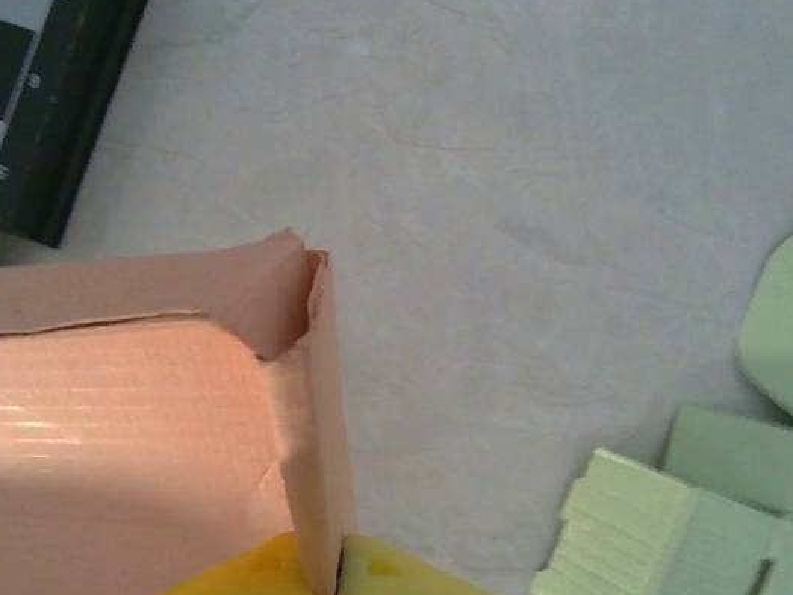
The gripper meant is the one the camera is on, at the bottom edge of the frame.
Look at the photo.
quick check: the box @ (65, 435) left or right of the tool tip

Left for the box @ (65, 435).

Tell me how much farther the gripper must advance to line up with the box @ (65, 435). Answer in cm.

Approximately 4 cm.

